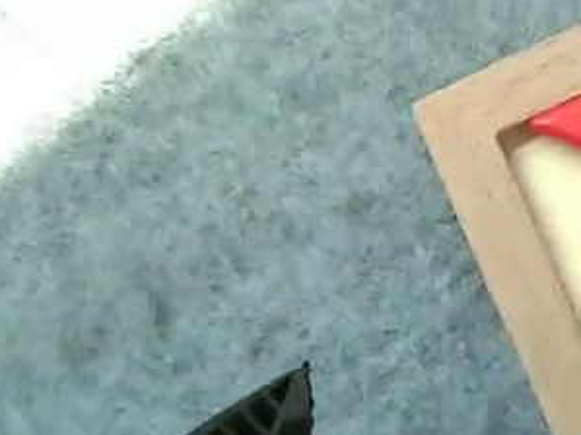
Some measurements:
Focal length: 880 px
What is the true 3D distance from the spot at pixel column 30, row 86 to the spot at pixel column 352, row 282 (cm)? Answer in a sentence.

In the real scene, the spot at pixel column 30, row 86 and the spot at pixel column 352, row 282 are separated by 6.7cm, point to point.

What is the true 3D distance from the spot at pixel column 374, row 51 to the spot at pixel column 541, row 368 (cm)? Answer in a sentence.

In the real scene, the spot at pixel column 374, row 51 and the spot at pixel column 541, row 368 are separated by 5.8cm, point to point.

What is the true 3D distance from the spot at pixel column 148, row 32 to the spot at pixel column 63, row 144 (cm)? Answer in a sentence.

In the real scene, the spot at pixel column 148, row 32 and the spot at pixel column 63, row 144 are separated by 2.6cm, point to point.

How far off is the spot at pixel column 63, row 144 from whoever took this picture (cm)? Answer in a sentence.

The distance from the camera to the spot at pixel column 63, row 144 is 16.1cm.

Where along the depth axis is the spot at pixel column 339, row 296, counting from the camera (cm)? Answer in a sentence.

As far as I can tell, the spot at pixel column 339, row 296 is 15.0cm from the camera.

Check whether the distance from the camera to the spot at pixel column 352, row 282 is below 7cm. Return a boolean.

false

